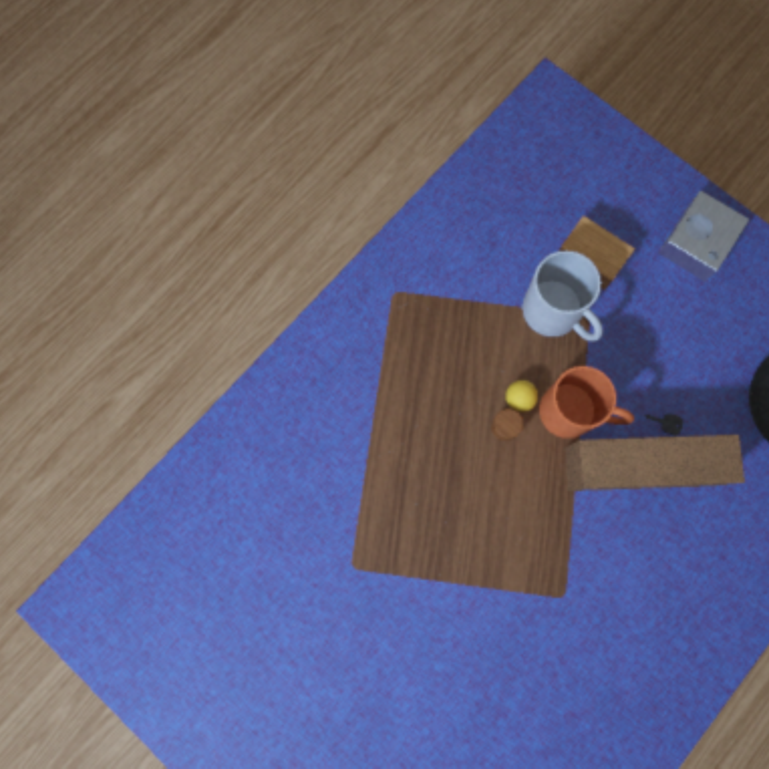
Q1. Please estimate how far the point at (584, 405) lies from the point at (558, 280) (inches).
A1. about 7.2 in

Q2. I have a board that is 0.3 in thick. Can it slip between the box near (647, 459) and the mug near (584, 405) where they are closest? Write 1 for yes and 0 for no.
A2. 1

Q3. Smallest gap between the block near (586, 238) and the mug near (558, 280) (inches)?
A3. about 0.9 in

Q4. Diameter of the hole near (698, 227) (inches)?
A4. about 1.5 in

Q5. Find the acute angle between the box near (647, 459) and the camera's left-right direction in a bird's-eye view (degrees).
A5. about 1°

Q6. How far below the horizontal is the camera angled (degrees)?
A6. about 78°

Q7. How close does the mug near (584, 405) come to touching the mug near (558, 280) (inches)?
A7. about 2.1 in

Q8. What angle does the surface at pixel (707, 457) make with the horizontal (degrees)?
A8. about 0°

